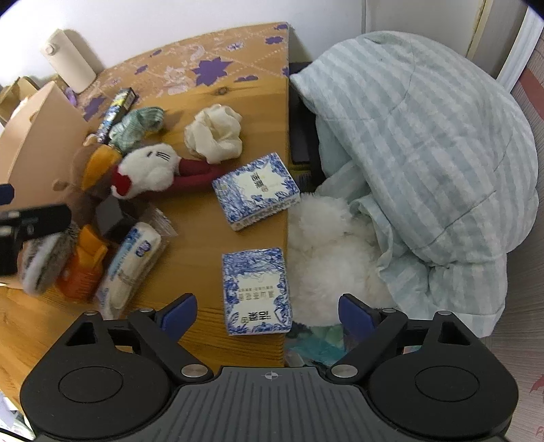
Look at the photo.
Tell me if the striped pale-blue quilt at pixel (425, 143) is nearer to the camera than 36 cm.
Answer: yes
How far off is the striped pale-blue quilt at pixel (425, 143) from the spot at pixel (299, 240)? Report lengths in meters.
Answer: 0.160
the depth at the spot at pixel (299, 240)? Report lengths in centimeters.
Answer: 26.3
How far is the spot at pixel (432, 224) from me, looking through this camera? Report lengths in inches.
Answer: 7.5
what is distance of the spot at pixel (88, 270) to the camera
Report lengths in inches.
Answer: 7.4
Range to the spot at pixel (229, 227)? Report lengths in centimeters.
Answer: 20.3
